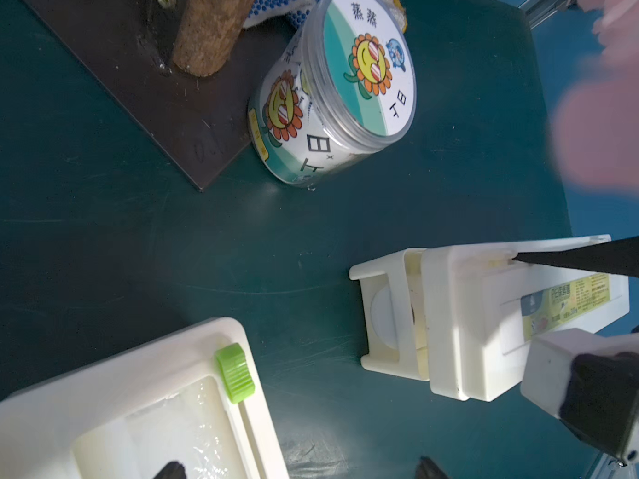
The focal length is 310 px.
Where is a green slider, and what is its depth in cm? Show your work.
Location: (236, 372)
Edge pixels: (226, 346), (244, 399)
Span in pixels = √((244 − 226)² + (399 − 346)²) = 56 px
Real span ≈ 2.2 cm
Depth = focal length × real span / span in pixels = 310 × 2.2 / 56 = 12.2 cm
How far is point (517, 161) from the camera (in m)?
0.437
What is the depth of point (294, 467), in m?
0.228
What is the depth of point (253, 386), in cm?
13.2
